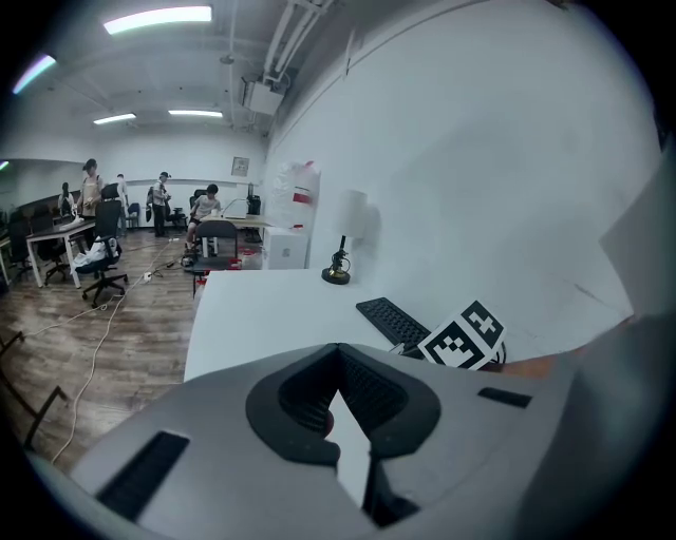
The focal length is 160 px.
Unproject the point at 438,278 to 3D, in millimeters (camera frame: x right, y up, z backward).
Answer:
(298, -32, -421)

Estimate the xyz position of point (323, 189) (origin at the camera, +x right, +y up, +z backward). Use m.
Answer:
(-0.089, 0.525, -0.990)

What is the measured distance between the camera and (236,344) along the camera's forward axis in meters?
0.289

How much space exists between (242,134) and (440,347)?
19.137 ft

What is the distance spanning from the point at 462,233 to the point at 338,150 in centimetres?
84.8

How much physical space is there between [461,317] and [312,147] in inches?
60.34

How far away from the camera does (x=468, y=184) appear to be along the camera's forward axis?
327mm

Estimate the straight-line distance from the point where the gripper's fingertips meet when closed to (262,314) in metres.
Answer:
0.367

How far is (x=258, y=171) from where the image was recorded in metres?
4.091

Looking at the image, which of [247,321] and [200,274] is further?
[200,274]

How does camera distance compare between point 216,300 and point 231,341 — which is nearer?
point 231,341

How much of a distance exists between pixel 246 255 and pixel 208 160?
4.271 m

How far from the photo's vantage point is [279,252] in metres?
1.075

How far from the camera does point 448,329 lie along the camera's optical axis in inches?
6.19

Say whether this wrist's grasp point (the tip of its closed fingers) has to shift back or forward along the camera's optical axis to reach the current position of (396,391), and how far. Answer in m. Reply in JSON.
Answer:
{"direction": "back", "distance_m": 0.049}

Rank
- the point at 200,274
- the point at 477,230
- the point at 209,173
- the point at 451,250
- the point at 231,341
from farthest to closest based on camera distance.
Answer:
the point at 209,173, the point at 200,274, the point at 451,250, the point at 477,230, the point at 231,341

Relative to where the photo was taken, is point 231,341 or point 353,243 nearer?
point 231,341

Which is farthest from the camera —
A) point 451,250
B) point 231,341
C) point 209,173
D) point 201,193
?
point 209,173

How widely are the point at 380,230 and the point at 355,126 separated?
63.9 centimetres

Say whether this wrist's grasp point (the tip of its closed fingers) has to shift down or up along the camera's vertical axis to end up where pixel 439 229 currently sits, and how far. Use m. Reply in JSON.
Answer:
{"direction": "up", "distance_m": 0.167}

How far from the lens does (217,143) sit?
313.2 cm

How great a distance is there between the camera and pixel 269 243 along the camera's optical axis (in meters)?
1.026

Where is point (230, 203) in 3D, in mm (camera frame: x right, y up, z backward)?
(-1432, 881, -1824)

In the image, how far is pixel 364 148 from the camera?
0.652 metres

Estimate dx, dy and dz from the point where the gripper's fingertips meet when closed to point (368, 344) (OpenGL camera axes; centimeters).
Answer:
(7.1, -14.1, -26.8)

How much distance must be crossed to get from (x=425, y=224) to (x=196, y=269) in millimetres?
1727

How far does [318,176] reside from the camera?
1.040 m
